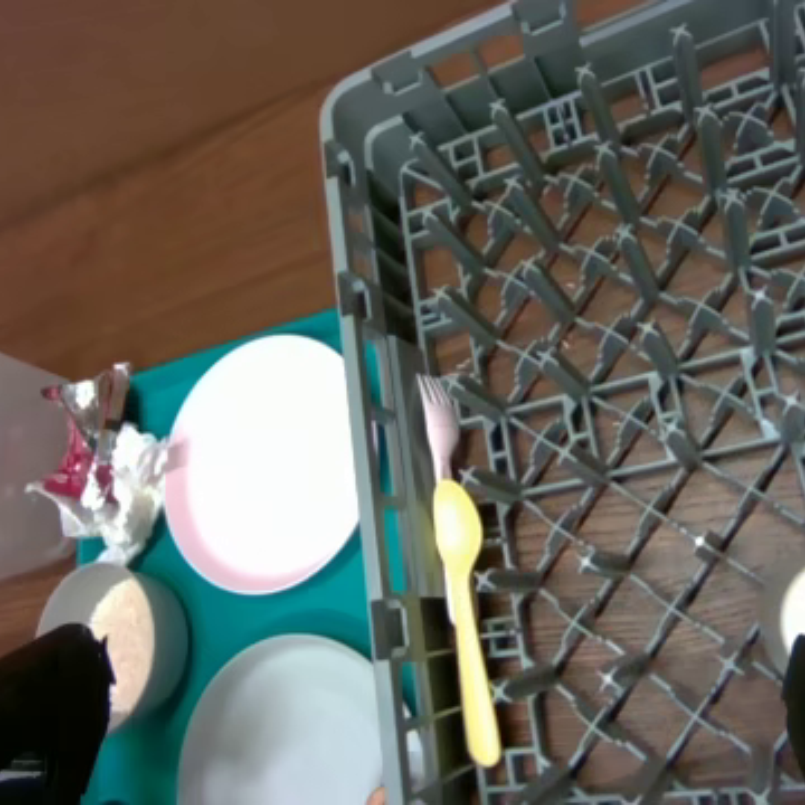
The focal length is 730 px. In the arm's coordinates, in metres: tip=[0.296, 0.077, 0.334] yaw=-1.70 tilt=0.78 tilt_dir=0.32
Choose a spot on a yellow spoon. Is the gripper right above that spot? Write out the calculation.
Yellow spoon: pixel (455, 510)
Going straight down, the gripper lands at: (688, 607)
Error right in the picture ≈ -0.120 m
Error up in the picture ≈ 0.053 m
Picture right, in the arm's axes = (cos(yaw), sin(yaw)) = (cos(-1.70), sin(-1.70)) = (-0.129, -0.992)
Picture up, in the arm's axes = (-sin(yaw), cos(yaw)) = (0.992, -0.129)
Move = error right × picture right + error up × picture up = -0.120 × (-0.129, -0.992) + 0.053 × (0.992, -0.129) = (0.068, 0.112) m
Goal = tip + move = (0.296, 0.077) + (0.068, 0.112) = (0.364, 0.189) m
Length of the move = √(0.068² + 0.112²) = 0.131 m
Lined up (within 0.02 m)? 0.131 ≥ 0.02, so no
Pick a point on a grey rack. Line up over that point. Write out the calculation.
Grey rack: pixel (772, 226)
Going straight down, the gripper lands at: (688, 607)
Error right in the picture ≈ 0.063 m
Error up in the picture ≈ 0.214 m
Picture right, in the arm's axes = (cos(yaw), sin(yaw)) = (cos(-1.70), sin(-1.70)) = (-0.129, -0.992)
Picture up, in the arm's axes = (-sin(yaw), cos(yaw)) = (0.992, -0.129)
Move = error right × picture right + error up × picture up = 0.063 × (-0.129, -0.992) + 0.214 × (0.992, -0.129) = (0.204, -0.090) m
Goal = tip + move = (0.296, 0.077) + (0.204, -0.090) = (0.500, -0.013) m
Length of the move = √(0.204² + (-0.090)²) = 0.223 m
Lined up before moving (within 0.02 m)? 0.223 ≥ 0.02, so no
